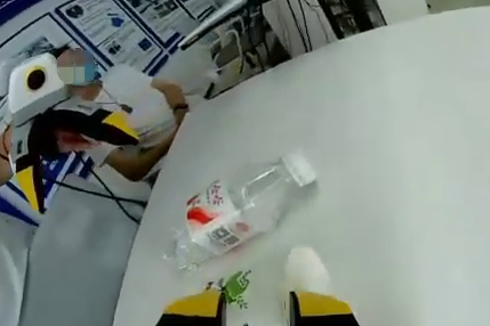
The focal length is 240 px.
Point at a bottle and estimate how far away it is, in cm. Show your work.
Pixel: (243, 205)
Endpoints: (227, 179), (255, 235)
Apparent size = √((255 - 227)² + (235 - 179)²) = 63 px
True size ≈ 5.3 cm
Distance from the camera = focal length × true size / apparent size = 240 × 5.3 / 63 = 20.2 cm
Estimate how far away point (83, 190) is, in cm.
33.8
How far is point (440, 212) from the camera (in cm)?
13.5
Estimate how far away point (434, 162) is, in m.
0.16
